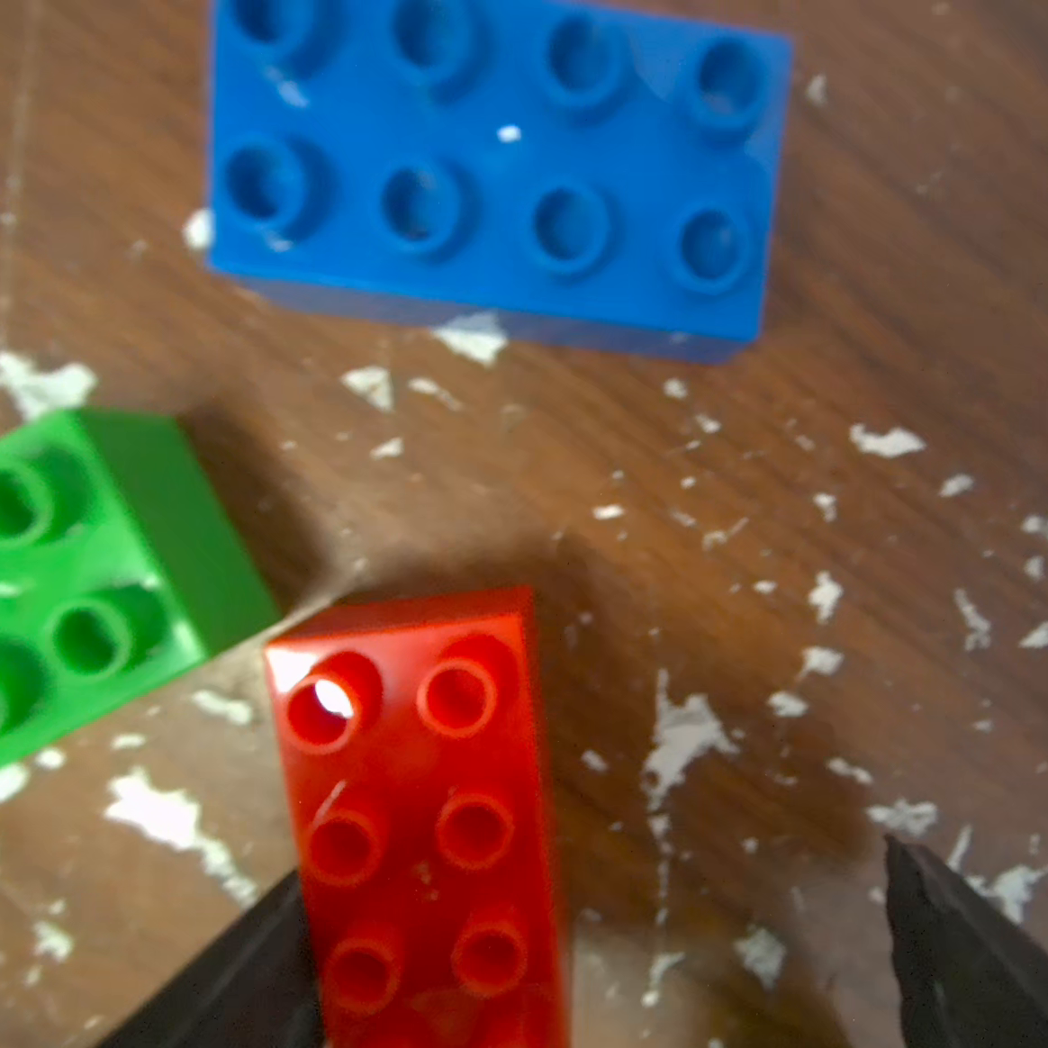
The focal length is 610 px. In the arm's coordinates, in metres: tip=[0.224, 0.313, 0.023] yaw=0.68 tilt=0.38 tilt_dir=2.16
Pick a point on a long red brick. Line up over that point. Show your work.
Long red brick: at (427, 842)
Going straight down, the gripper lands at: (601, 875)
Gap right in the picture: about -0.022 m
Gap up in the picture: about 0.018 m
Picture right, in the arm's axes = (cos(yaw), sin(yaw)) = (cos(0.68), sin(0.68)) = (0.778, 0.629)
Picture up, in the arm's axes = (-sin(yaw), cos(yaw)) = (-0.629, 0.778)
Move = gap right * picture right + gap up * picture up = -0.022 * (0.778, 0.629) + 0.018 * (-0.629, 0.778) = (-0.028, 0.000) m
Goal = tip + move = (0.224, 0.313) + (-0.028, 0.000) = (0.196, 0.313) m
Length of the move = sqrt((-0.028)^2 + 0.000^2) = 0.028 m
Lined up before moving (within 0.02 m)? 0.028 >= 0.02, so no
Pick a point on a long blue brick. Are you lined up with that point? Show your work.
Long blue brick: at (501, 169)
Going straight down, the gripper lands at: (601, 875)
Gap right in the picture: about -0.012 m
Gap up in the picture: about 0.091 m
Picture right, in the arm's axes = (cos(yaw), sin(yaw)) = (cos(0.68), sin(0.68)) = (0.778, 0.629)
Picture up, in the arm's axes = (-sin(yaw), cos(yaw)) = (-0.629, 0.778)
Move = gap right * picture right + gap up * picture up = -0.012 * (0.778, 0.629) + 0.091 * (-0.629, 0.778) = (-0.067, 0.063) m
Goal = tip + move = (0.224, 0.313) + (-0.067, 0.063) = (0.157, 0.376) m
Length of the move = sqrt((-0.067)^2 + 0.063^2) = 0.092 m
Lined up (within 0.02 m)? 0.092 >= 0.02, so no
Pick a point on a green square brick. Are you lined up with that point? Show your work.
Green square brick: at (34, 581)
Going straight down, the gripper lands at: (601, 875)
Gap right in the picture: about -0.066 m
Gap up in the picture: about 0.048 m
Picture right, in the arm's axes = (cos(yaw), sin(yaw)) = (cos(0.68), sin(0.68)) = (0.778, 0.629)
Picture up, in the arm's axes = (-sin(yaw), cos(yaw)) = (-0.629, 0.778)
Move = gap right * picture right + gap up * picture up = -0.066 * (0.778, 0.629) + 0.048 * (-0.629, 0.778) = (-0.082, -0.004) m
Goal = tip + move = (0.224, 0.313) + (-0.082, -0.004) = (0.142, 0.309) m
Length of the move = sqrt((-0.082)^2 + (-0.004)^2) = 0.082 m
Lined up (within 0.02 m)? 0.082 >= 0.02, so no
